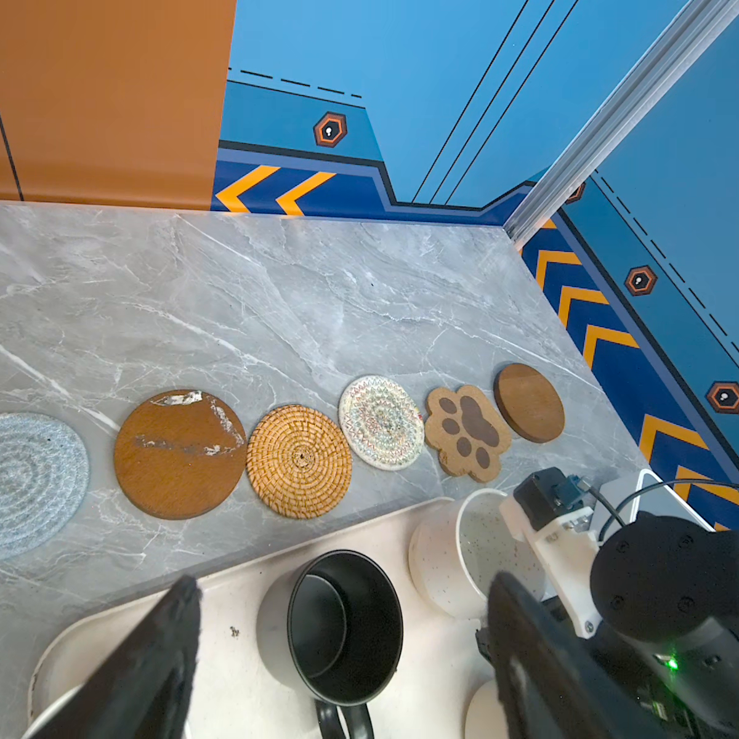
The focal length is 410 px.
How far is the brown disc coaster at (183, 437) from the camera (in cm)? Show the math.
Physical size: about 10.7 cm
Edge pixels: (180, 390), (180, 518)
Size in pixels = 518 - 390 = 128 px
Distance from the camera = focal length * physical size / size in pixels = 410 * 10.7 / 128 = 34.3 cm
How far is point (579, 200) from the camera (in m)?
0.734
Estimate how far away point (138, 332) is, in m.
0.413
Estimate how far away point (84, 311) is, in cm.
40.3
